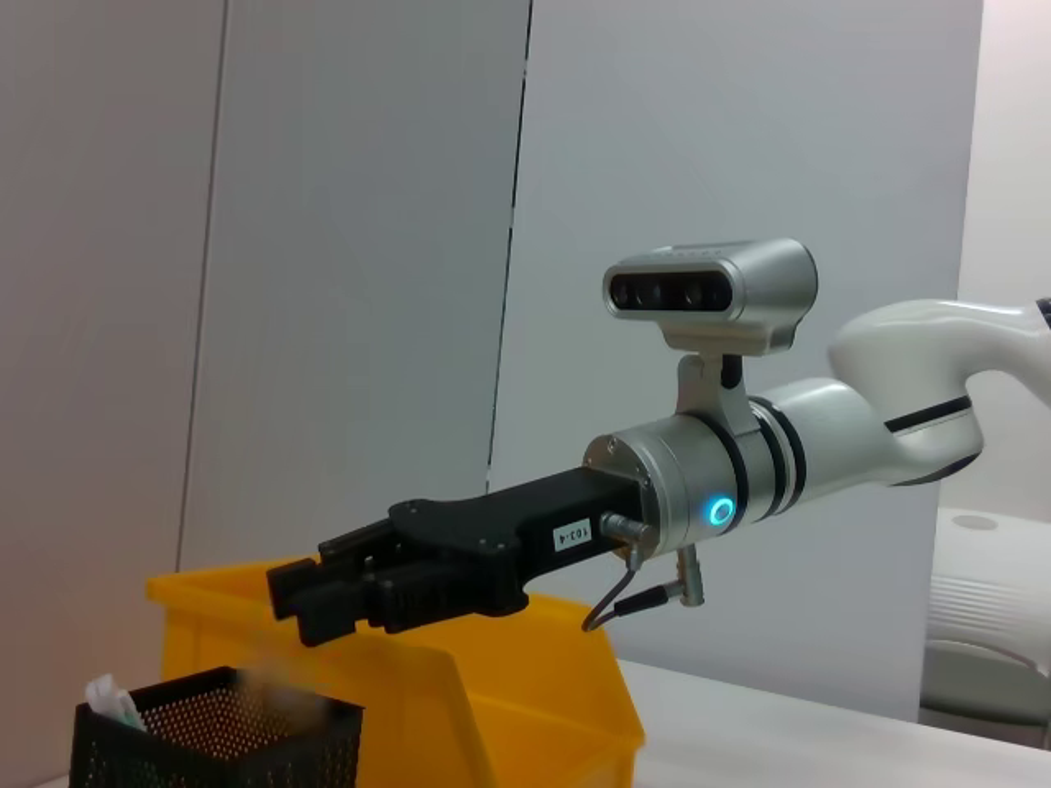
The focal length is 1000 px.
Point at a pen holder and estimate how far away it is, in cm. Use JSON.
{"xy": [214, 734], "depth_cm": 39.5}
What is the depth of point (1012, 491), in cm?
248.9
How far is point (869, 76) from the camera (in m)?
0.854
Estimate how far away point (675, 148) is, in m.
0.916
